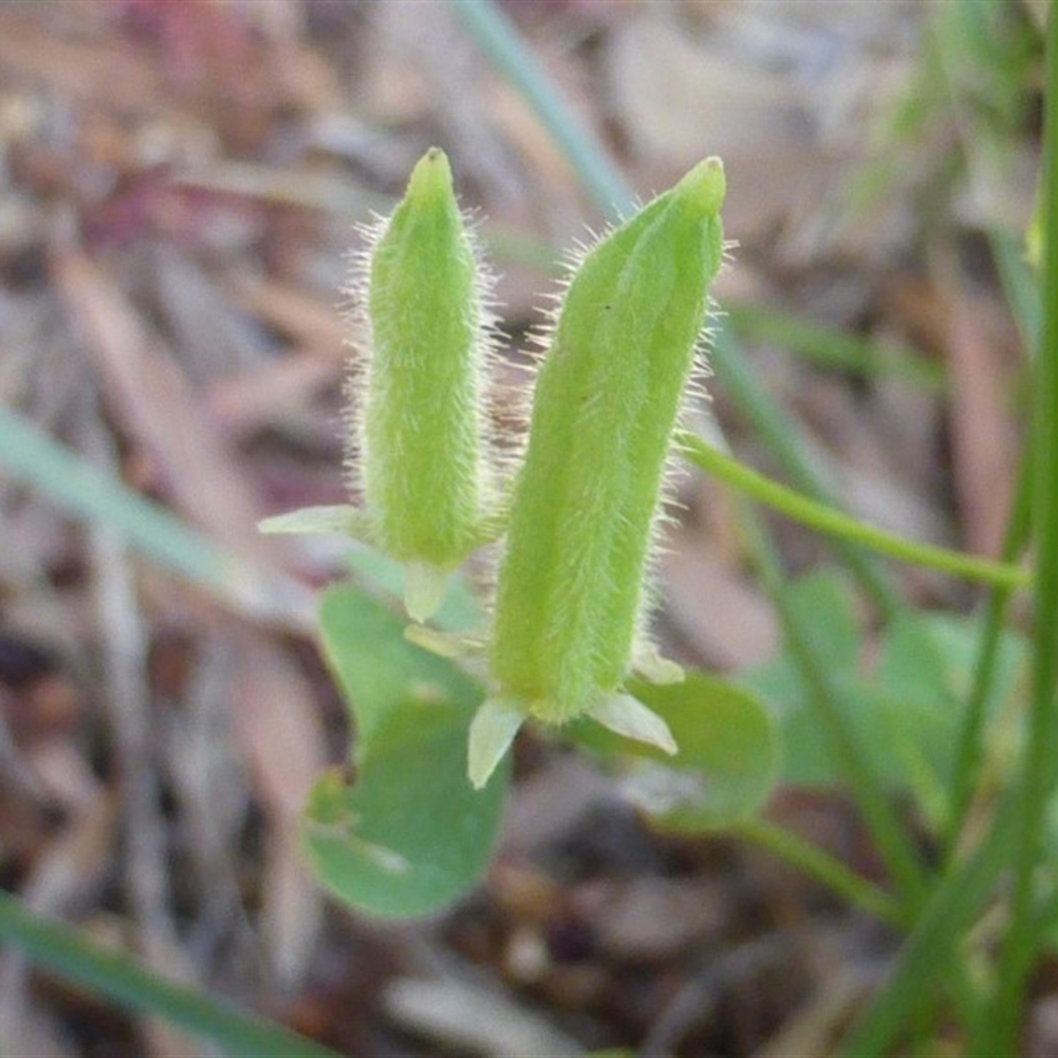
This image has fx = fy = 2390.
What's the range from the camera to the hairy seed pod near (597, 475) (cm)? Number only.
5.2

Quick question, how long is the hairy seed pod near (597, 475) (cm)? Number only.
1.4

